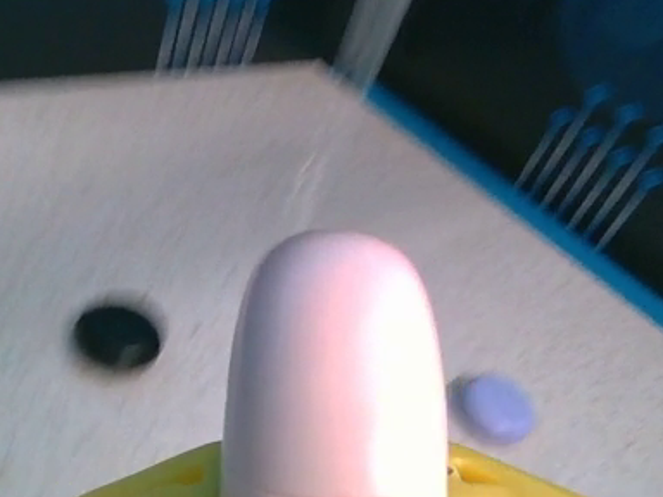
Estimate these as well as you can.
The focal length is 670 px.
distance between the black disc near 118,335 and pixel 463,492: 317 mm
distance between the pink case near 334,427 and pixel 560,18: 709 mm
distance between pixel 442,95 and pixel 612,361: 376 mm
